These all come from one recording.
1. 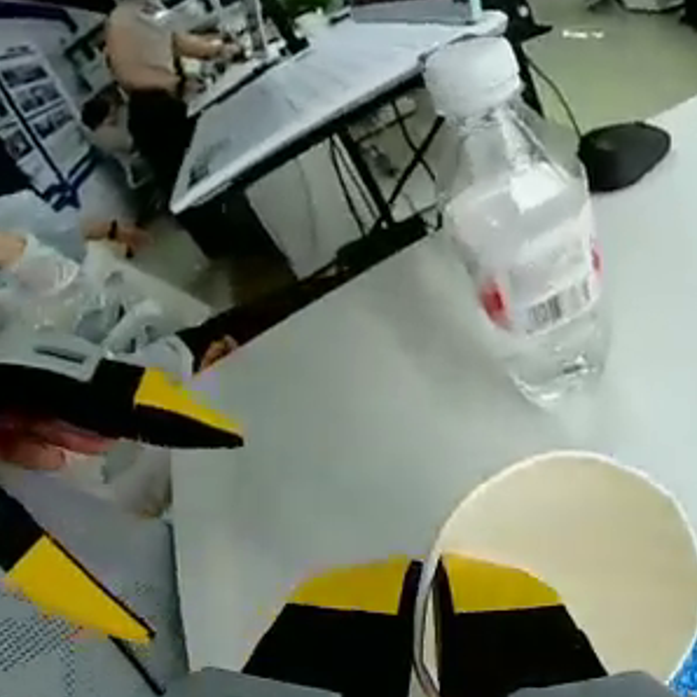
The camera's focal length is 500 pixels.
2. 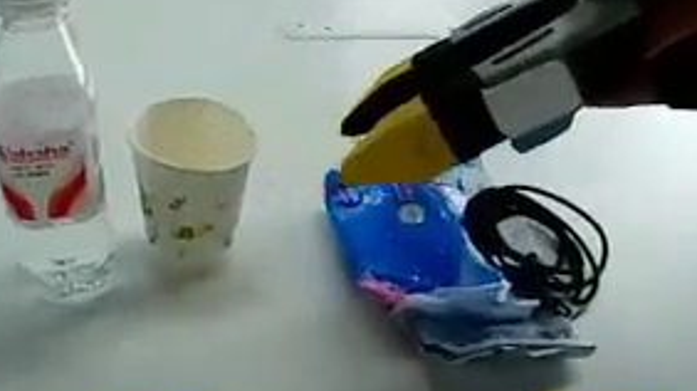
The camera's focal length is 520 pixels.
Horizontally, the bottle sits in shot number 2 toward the left.
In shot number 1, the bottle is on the right.
